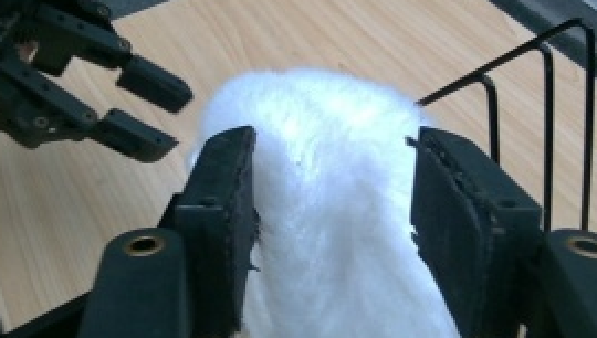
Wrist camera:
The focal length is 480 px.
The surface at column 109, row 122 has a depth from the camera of 23 cm.
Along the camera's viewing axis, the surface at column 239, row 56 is 42 cm out.
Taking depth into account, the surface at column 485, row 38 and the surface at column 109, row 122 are 35 cm apart.
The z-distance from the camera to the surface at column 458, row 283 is 8 cm.
